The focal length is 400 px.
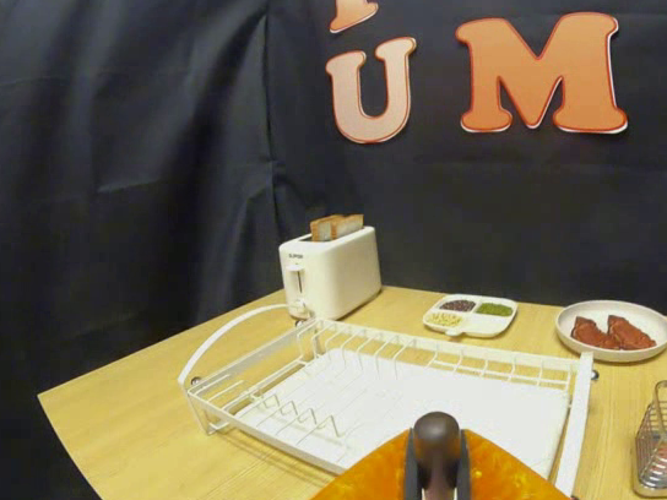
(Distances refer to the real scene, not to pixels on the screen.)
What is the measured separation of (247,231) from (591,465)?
40.29 inches

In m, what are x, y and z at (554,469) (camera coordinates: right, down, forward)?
(0.179, 0.223, 0.260)

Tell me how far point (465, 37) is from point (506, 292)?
0.65m

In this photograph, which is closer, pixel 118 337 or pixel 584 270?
pixel 584 270

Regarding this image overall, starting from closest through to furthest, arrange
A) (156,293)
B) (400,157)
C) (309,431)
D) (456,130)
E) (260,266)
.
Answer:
(309,431) → (456,130) → (400,157) → (156,293) → (260,266)

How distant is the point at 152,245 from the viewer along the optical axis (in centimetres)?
97.5

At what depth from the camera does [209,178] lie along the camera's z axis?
105.7 cm

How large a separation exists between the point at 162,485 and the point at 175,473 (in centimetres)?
2.6

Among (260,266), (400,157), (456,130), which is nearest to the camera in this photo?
(456,130)

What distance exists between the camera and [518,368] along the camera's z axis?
18.05 inches

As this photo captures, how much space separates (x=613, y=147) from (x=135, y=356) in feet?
3.17

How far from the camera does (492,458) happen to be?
0.10 m

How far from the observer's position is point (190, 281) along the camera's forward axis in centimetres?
105.3

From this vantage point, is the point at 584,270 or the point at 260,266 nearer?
the point at 584,270

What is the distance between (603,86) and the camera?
0.56m

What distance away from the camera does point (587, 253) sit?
660 mm

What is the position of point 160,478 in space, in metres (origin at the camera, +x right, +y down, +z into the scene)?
(-0.207, 0.266, 0.333)

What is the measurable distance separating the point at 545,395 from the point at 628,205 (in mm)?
471

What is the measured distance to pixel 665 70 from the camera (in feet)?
1.54

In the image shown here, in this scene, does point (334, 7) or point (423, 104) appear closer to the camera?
point (423, 104)

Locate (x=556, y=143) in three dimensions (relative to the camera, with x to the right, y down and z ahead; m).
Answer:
(0.410, -0.242, 0.656)

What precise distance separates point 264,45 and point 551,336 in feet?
3.90

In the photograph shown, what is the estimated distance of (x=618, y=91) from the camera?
1.791ft
